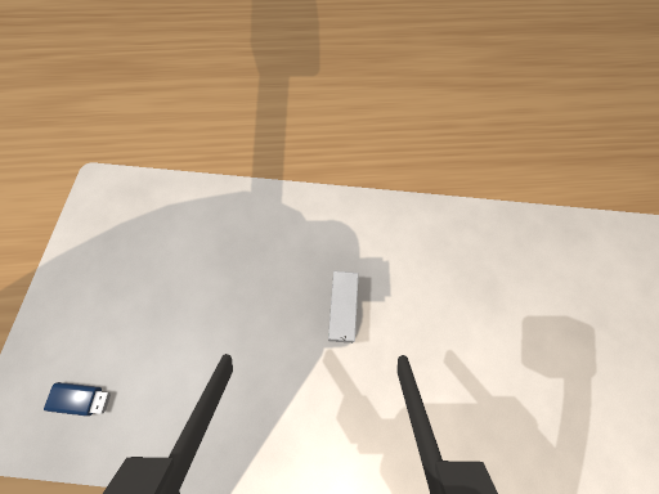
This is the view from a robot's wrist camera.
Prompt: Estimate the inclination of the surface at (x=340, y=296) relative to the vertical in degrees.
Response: 90 degrees

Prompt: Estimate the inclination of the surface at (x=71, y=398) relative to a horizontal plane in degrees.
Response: 0 degrees

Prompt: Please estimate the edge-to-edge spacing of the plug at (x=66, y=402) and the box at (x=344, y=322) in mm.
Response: 167 mm

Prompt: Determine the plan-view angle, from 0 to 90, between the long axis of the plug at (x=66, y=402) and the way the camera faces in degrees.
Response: 87 degrees

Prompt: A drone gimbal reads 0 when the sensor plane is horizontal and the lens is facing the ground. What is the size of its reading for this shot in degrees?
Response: 20 degrees

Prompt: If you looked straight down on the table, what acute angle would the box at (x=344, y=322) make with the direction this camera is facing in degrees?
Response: 1 degree

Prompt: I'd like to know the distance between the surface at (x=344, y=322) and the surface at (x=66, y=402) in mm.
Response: 209 mm

